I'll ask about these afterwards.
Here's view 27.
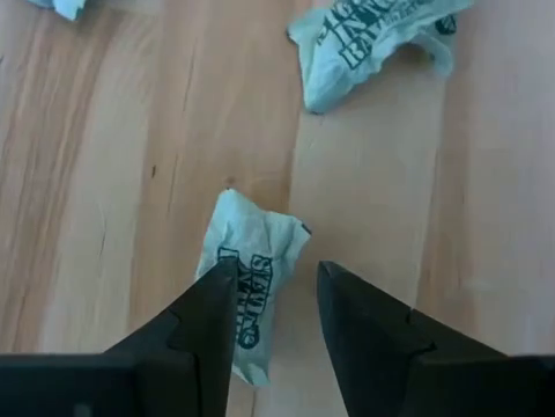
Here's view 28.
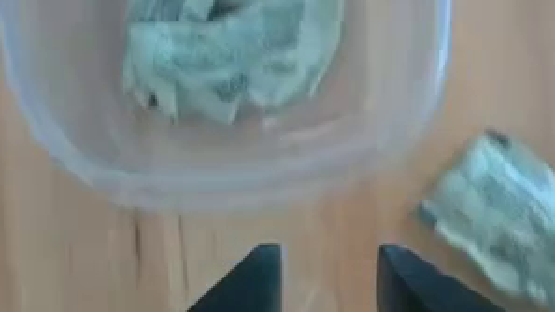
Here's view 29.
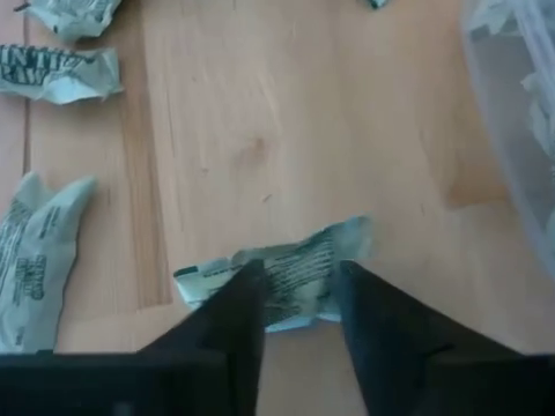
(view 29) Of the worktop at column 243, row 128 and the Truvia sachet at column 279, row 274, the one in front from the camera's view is the Truvia sachet.
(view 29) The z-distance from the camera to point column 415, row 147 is 12.2 cm.
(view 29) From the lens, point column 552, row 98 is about 8.1 cm away.
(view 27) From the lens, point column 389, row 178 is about 11.7 cm away.
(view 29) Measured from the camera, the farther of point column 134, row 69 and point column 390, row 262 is point column 134, row 69.
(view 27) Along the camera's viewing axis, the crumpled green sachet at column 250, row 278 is 10.1 cm out.
